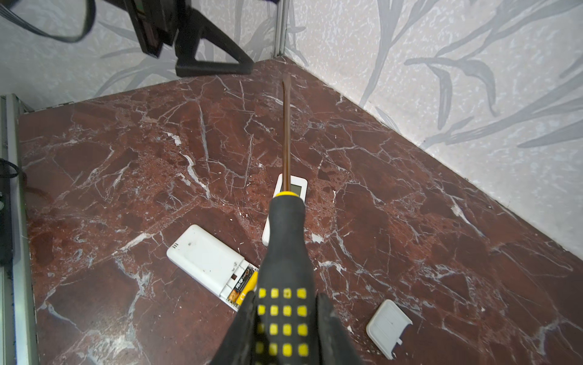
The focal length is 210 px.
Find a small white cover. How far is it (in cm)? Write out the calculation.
Location: (385, 327)
Edge pixels: (377, 346), (401, 310)
Size in pixels = √((401 − 377)² + (346 − 310)²) = 43 px
True size ≈ 5.6 cm
Distance from the camera = focal length × true size ÷ size in pixels = 210 × 5.6 ÷ 43 = 27.3 cm
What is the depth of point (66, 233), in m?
0.29
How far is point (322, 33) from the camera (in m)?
0.63
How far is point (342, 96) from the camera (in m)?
0.61
